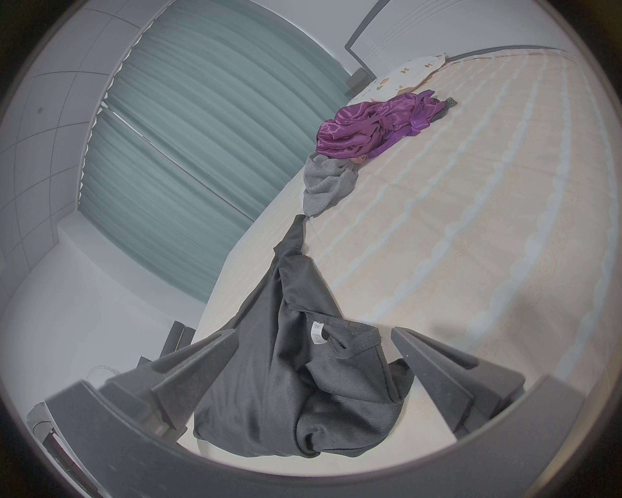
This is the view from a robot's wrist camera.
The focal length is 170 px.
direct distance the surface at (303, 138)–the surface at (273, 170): 1.3 feet.
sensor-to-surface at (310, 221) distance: 1.4 feet.
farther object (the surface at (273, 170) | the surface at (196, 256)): The surface at (196, 256).
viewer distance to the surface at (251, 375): 0.8 feet.
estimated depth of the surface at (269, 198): 5.3 feet.
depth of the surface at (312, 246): 1.1 feet.
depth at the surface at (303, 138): 4.4 feet.
